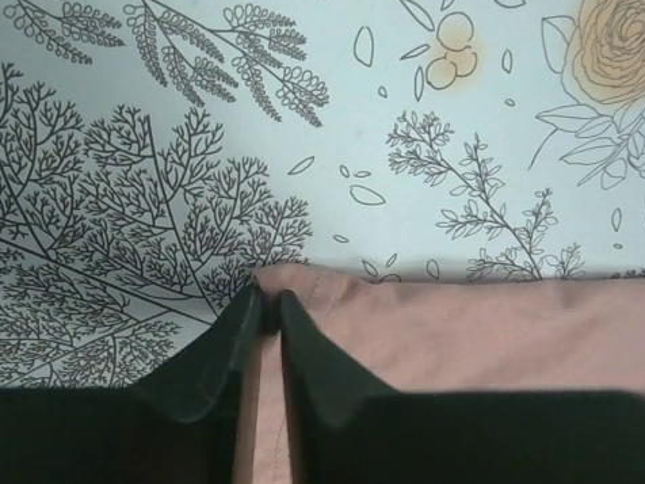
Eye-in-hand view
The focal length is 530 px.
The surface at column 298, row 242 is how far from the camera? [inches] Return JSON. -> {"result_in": 5.7}
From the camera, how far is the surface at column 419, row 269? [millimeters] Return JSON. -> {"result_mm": 162}
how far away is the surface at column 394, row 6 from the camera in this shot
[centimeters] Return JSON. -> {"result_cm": 12.1}
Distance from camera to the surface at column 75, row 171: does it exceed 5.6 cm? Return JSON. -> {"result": true}
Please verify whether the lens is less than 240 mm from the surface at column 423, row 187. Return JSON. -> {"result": true}
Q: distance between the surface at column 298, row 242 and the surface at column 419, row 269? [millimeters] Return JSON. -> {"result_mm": 40}
